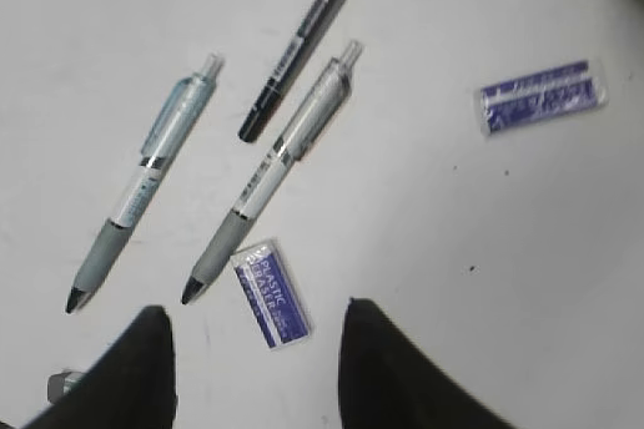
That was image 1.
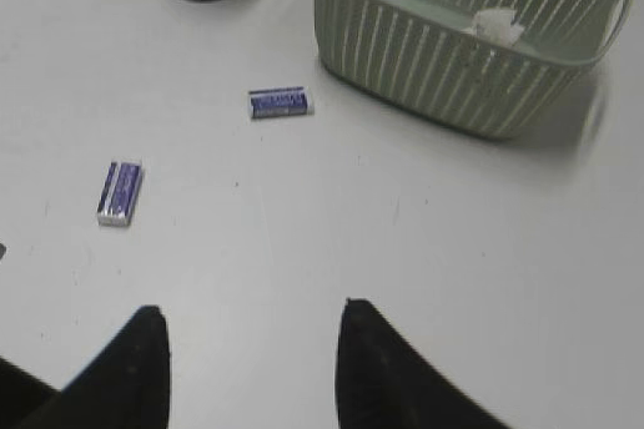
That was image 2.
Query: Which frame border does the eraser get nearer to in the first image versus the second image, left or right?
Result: Right
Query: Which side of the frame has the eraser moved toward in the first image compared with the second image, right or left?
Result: Right
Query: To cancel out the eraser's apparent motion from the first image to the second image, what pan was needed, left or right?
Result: Left
